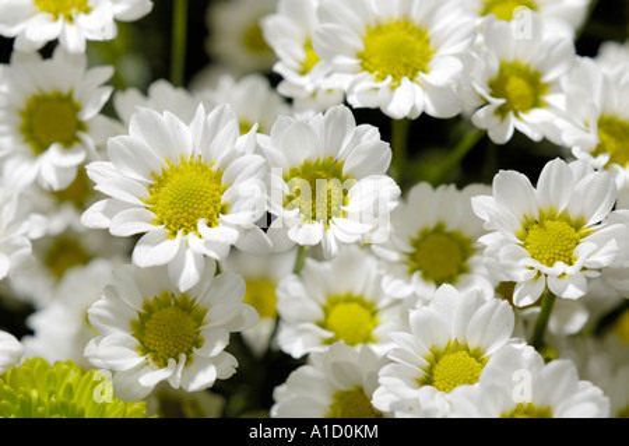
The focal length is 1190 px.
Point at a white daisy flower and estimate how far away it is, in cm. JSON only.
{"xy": [182, 190], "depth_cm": 29.7}
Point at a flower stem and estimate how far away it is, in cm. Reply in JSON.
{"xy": [543, 319], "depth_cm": 30.7}
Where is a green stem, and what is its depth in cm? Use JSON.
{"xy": [400, 148], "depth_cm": 34.2}
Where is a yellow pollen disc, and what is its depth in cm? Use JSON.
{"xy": [186, 196], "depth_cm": 29.6}
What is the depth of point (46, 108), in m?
0.345
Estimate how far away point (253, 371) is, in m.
0.349
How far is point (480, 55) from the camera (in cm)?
32.6
